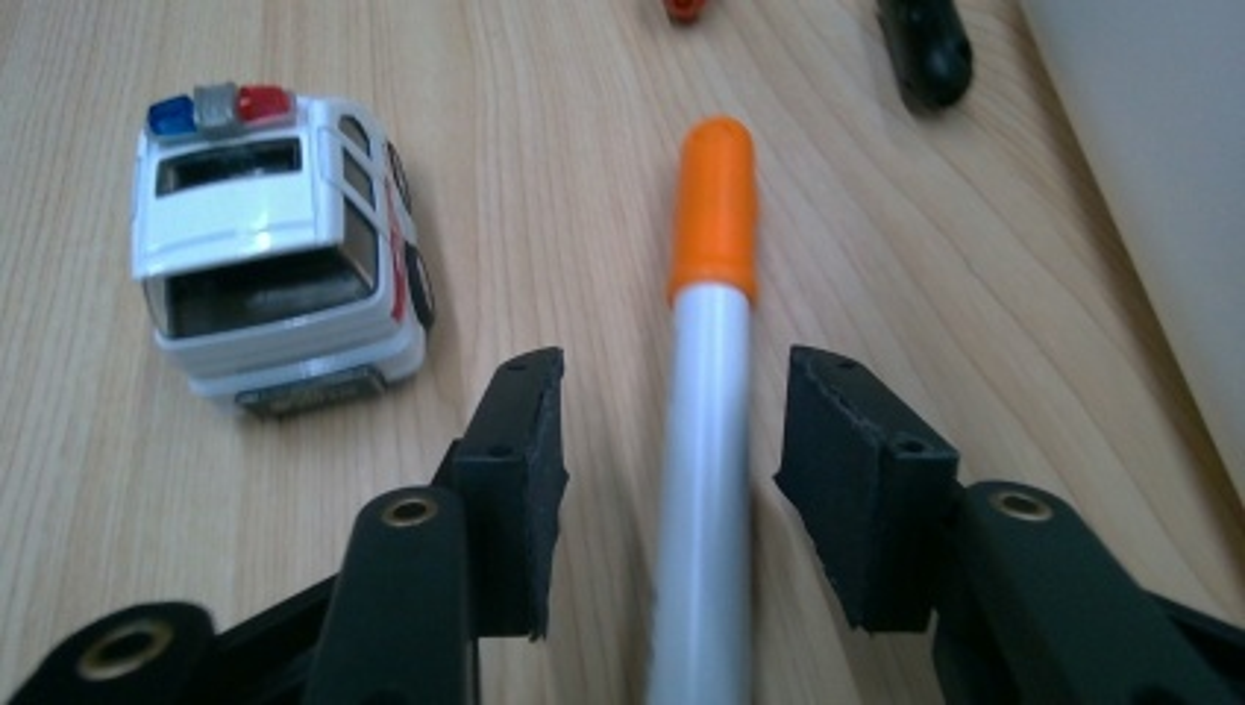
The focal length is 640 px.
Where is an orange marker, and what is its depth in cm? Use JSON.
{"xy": [697, 674], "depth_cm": 9.3}
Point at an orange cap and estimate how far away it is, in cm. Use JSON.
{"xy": [714, 221], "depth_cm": 12.8}
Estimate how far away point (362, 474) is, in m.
0.11
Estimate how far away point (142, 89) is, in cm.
15.5
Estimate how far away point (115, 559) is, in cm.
10.6
